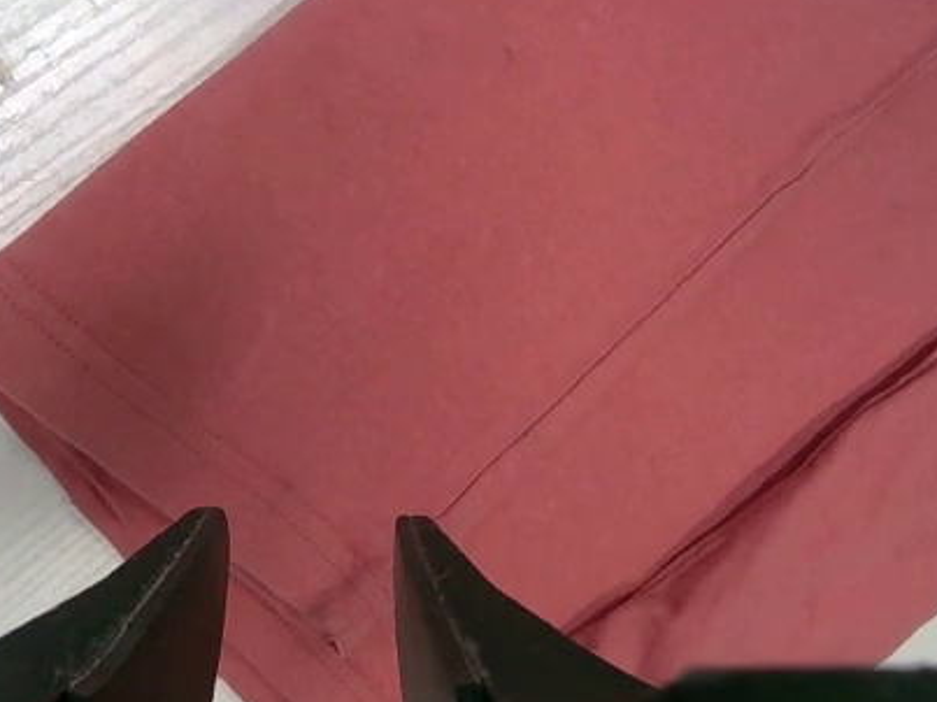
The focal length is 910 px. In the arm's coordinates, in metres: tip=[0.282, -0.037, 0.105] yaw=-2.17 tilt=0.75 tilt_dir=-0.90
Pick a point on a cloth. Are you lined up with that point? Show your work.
Cloth: at (635, 233)
Where the gripper would land if it went straight down: (231, 438)
Error right in the picture ≈ 0.112 m
Error up in the picture ≈ 0.052 m
Picture right, in the arm's axes = (cos(yaw), sin(yaw)) = (cos(-2.17), sin(-2.17)) = (-0.564, -0.826)
Picture up, in the arm's axes = (-sin(yaw), cos(yaw)) = (0.826, -0.564)
Move = error right × picture right + error up × picture up = 0.112 × (-0.564, -0.826) + 0.052 × (0.826, -0.564) = (-0.020, -0.122) m
Goal = tip + move = (0.282, -0.037) + (-0.020, -0.122) = (0.262, -0.159) m
Distance to move = √((-0.020)² + (-0.122)²) = 0.124 m
Lined up (within 0.02 m)? 0.124 ≥ 0.02, so no
